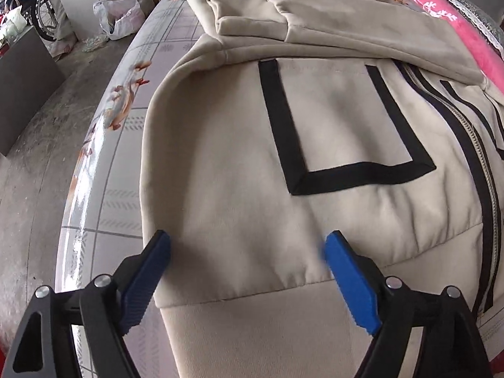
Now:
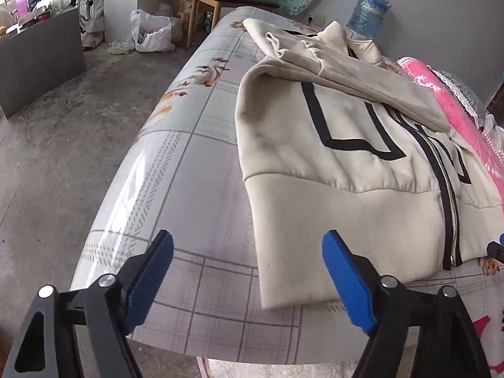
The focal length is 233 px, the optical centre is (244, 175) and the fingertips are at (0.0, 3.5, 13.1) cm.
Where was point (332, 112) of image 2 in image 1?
[309, 112]
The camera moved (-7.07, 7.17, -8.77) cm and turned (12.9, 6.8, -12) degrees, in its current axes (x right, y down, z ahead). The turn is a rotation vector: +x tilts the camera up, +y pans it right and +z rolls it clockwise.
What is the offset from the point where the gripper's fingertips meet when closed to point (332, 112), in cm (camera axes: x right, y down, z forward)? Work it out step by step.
Same point in image 1: (309, 112)
Lens distortion: small
Corrected for the turn = (309, 112) rotated by (-12.9, -6.8, 12) degrees = (284, 178)
Shift in y = 178 - 112 = 66 px
Pixels from centre = 178 - 175 = 3 px
Depth = (focal length · move down - pixels from centre · move ahead) / shift = (233 · 7.17 - 3 · (-8.77)) / 66 = (1670.61 - (-26.31)) / 66 = 1696.92 / 66 = 25.7 cm
Right of the camera ≈ 10.5 cm
Down from the camera ≈ -7.5 cm
Offset = (right, down, depth) - fingertips = (10.5, -7.5, 25.7) - (0.0, 3.5, 13.1) = (10.5, -11.0, 12.6) cm
Would closing now pinch that exact spot? no
